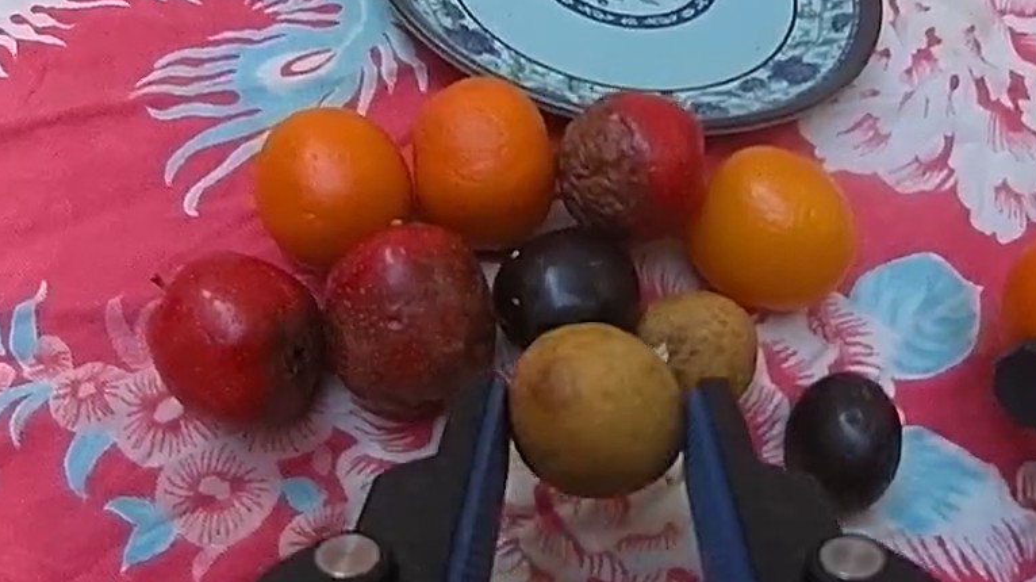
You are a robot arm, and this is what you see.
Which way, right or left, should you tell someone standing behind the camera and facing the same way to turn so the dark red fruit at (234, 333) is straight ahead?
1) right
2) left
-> 2)
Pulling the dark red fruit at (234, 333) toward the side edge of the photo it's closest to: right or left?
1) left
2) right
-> 1)
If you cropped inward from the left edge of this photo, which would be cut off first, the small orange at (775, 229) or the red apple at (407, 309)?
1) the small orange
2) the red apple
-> 2)
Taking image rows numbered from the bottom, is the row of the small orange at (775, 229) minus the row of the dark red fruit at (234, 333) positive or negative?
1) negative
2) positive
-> 2)
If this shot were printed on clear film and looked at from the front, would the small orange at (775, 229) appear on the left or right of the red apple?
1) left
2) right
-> 2)
